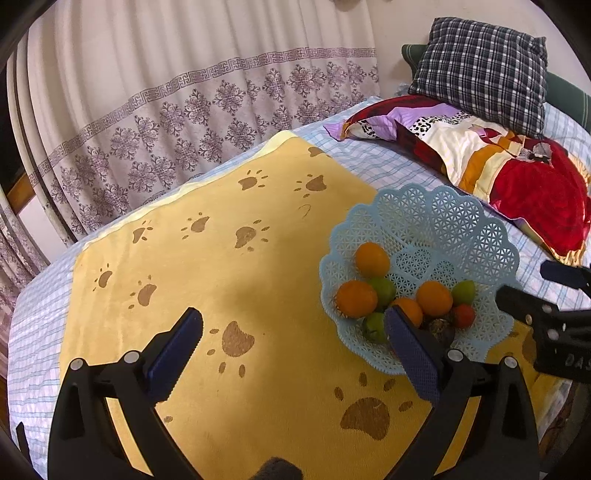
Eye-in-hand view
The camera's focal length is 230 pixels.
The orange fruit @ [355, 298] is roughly 1.4 inches across.
